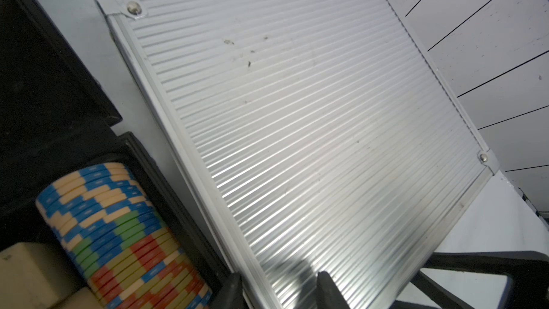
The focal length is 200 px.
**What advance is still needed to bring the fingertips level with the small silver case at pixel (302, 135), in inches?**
Something like 1.5 inches.

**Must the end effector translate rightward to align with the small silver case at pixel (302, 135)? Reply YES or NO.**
YES

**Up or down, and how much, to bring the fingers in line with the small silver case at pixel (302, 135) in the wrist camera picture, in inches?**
Estimate: 2.1 inches up.

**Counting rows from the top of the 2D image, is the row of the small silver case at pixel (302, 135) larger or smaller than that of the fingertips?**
The row number is smaller for the small silver case at pixel (302, 135).

